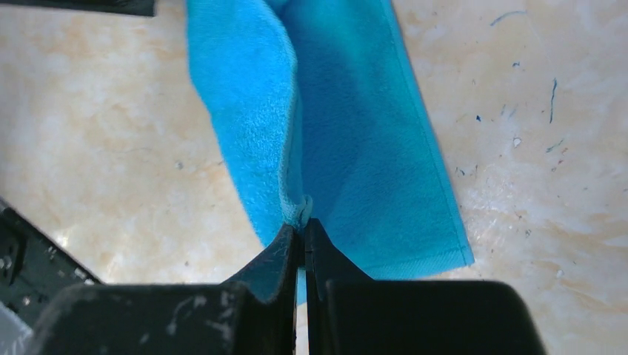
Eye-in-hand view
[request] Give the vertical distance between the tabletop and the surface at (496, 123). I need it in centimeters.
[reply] About 0.0 cm.
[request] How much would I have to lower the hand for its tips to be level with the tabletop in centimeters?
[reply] About 8.6 cm.
